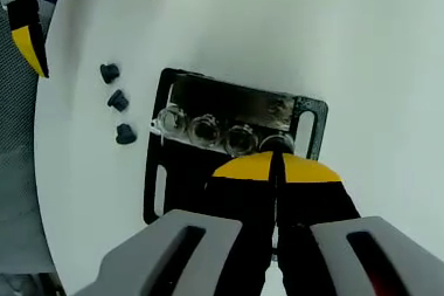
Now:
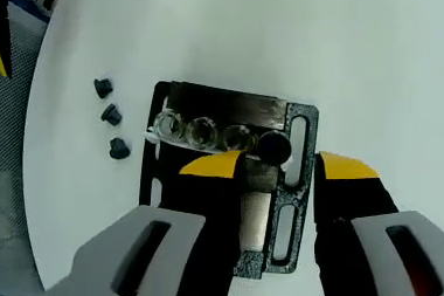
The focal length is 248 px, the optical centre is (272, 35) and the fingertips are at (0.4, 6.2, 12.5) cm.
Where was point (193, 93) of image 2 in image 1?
[198, 88]
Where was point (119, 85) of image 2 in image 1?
[126, 71]
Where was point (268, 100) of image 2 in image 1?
[275, 99]
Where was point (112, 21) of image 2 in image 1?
[120, 5]
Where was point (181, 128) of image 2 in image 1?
[184, 123]
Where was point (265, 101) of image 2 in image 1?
[272, 100]
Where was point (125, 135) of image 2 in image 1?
[131, 121]
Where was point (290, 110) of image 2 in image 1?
[298, 105]
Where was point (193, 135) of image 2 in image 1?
[196, 132]
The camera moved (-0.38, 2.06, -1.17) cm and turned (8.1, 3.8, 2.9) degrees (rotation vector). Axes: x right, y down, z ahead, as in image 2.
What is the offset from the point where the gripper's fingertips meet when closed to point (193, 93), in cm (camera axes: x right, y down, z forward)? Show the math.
Same point in image 1: (198, 88)
Lens distortion: small
Without the rotation = (198, 88) rotated by (-8.1, -3.8, -2.9) degrees = (180, 132)
Shift in y = 132 − 93 = 39 px
Pixels from centre = 132 − 35 = 97 px
Depth = (focal length × move down − pixels from centre × move ahead) / shift = (248 × 2.06 − 97 × (-1.17)) / 39 = (510.88 − (-113.49)) / 39 = 624.37 / 39 = 16.0 cm
Right of the camera ≈ -5.4 cm
Down from the camera ≈ 3.9 cm
Offset = (right, down, depth) − fingertips = (-5.4, 3.9, 16.0) − (0.4, 6.2, 12.5) = (-5.8, -2.3, 3.5) cm
Is that point where the fingertips would close? no
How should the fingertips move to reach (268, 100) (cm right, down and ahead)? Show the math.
Same point in image 1: (275, 99)
Lens distortion: small
Without the rotation = (275, 99) rotated by (-8.1, -3.8, -2.9) degrees = (263, 138)
Shift in y = 138 − 100 = 38 px
Pixels from centre = 138 − 35 = 103 px
Depth = (focal length × move down − pixels from centre × move ahead) / shift = (248 × 2.06 − 103 × (-1.17)) / 38 = (510.88 − (-120.51)) / 38 = 631.39 / 38 = 16.6 cm
Right of the camera = (x − centre x) × depth / focal length = (268 − 272) × 16.6 / 248 = -0.3 cm
Down from the camera = (y − centre y) × depth / focal length = (100 − 35) × 16.6 / 248 = 4.4 cm
Offset = (right, down, depth) − fingertips = (-0.3, 4.4, 16.6) − (0.4, 6.2, 12.5) = (-0.7, -1.8, 4.1) cm
Is that point where the fingertips would close? no
